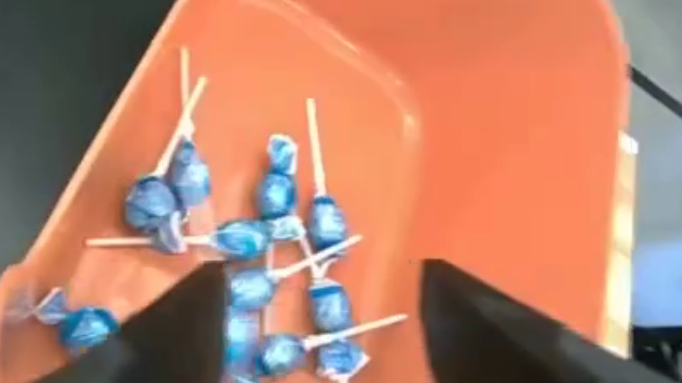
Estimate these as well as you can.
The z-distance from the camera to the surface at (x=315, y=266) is 10.9 inches.
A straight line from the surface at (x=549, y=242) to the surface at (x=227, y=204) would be 5.7 inches long.
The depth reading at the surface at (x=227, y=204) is 10.5 inches.
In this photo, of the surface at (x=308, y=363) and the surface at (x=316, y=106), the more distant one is the surface at (x=316, y=106).
